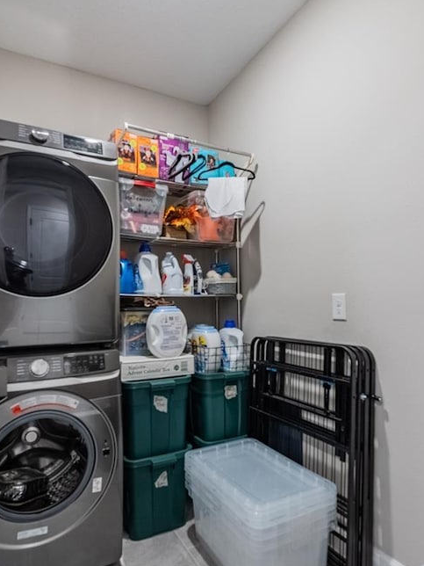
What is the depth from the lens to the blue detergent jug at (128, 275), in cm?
202.7
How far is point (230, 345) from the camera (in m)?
2.076
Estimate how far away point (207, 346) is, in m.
2.025
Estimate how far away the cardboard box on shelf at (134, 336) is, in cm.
201.0
